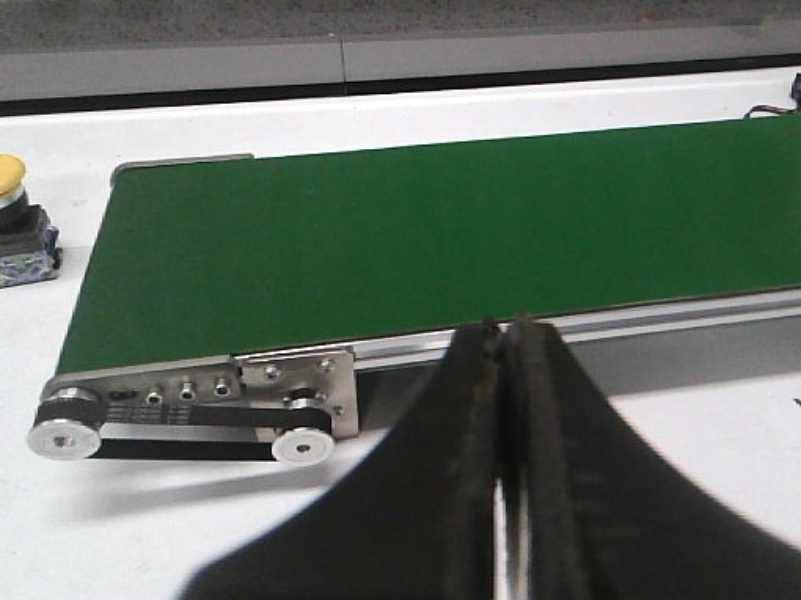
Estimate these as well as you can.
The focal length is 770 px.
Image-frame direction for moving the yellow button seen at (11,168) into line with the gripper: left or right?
Right.

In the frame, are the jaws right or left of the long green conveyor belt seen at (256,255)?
Right.

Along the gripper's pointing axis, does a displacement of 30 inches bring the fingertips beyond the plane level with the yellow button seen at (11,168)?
Yes.

